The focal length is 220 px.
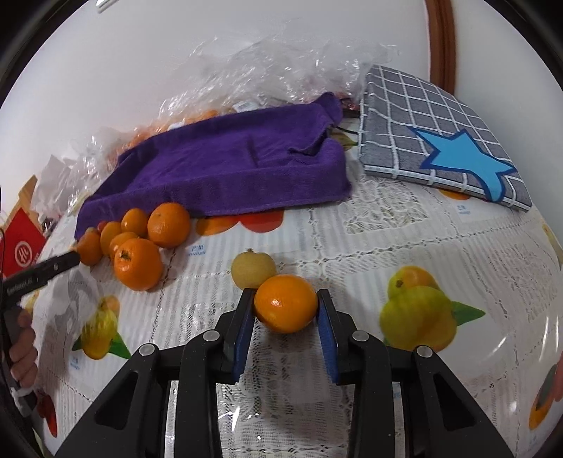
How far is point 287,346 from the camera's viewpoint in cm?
11.0

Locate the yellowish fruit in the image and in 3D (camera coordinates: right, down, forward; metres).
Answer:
(252, 268), at (-0.019, 0.016, 0.122)

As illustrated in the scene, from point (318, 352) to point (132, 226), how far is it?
195 millimetres

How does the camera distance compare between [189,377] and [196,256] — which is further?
[196,256]

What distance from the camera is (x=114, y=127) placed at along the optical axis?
0.414m

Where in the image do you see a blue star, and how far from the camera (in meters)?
(432, 137), 0.214 meters

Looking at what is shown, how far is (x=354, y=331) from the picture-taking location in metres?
0.079

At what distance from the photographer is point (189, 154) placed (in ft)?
0.973

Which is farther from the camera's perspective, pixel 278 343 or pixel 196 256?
pixel 196 256

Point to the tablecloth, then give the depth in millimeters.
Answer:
[352,246], 151 millimeters

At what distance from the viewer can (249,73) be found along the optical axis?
33.5 centimetres

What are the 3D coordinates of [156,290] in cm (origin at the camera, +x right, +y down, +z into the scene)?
(-10.3, 4.0, 14.8)

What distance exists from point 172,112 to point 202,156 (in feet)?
0.749

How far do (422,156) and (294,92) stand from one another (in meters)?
0.261

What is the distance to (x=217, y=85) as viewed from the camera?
35.8 centimetres

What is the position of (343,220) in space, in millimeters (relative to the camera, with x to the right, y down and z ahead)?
(46, -15, 169)

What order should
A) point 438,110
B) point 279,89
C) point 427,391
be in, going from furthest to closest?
point 279,89, point 438,110, point 427,391

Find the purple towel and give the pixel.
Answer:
(225, 168)

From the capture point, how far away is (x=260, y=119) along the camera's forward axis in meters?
0.308

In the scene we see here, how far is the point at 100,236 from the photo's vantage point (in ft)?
0.555

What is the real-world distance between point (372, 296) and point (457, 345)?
68mm
